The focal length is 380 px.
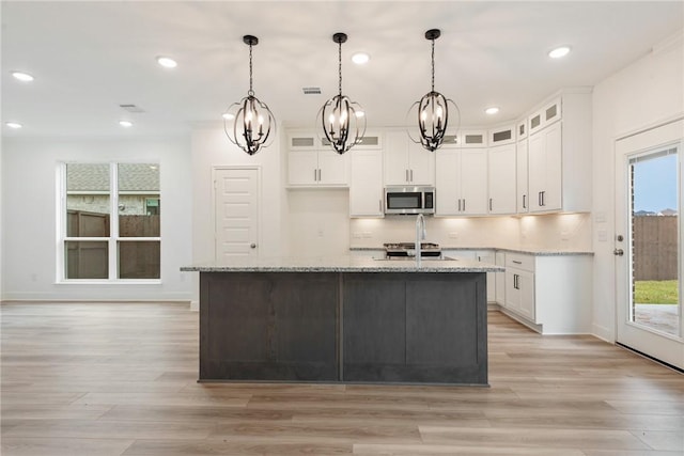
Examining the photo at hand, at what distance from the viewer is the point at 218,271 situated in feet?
9.38

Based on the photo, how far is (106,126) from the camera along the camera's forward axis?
577cm

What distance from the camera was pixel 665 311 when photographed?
10.9 ft

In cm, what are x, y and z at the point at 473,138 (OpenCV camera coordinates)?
(199, -135, 570)

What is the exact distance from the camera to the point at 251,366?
2.94 m

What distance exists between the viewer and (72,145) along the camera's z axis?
6.44 meters

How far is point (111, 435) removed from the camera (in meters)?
2.21

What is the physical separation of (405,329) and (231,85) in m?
3.17

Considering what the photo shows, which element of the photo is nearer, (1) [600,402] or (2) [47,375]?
(1) [600,402]

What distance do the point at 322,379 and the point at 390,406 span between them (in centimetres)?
61

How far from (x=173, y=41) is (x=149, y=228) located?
425 centimetres

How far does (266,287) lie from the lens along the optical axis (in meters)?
2.94

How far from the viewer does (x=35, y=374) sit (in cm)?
315

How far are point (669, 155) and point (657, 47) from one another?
94cm

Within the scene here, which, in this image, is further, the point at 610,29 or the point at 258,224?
the point at 258,224

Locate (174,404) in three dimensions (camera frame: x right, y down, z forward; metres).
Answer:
(-1.14, 1.20, 2.59)

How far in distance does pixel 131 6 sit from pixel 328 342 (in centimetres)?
283

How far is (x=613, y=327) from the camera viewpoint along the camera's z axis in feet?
12.8

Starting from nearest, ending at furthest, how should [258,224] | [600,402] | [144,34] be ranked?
1. [600,402]
2. [144,34]
3. [258,224]

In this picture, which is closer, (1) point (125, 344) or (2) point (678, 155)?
(2) point (678, 155)

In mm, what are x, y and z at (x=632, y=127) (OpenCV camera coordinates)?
(2784, -964, 3637)

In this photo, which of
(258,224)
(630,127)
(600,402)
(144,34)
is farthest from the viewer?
(258,224)

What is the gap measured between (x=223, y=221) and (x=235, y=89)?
6.52 ft
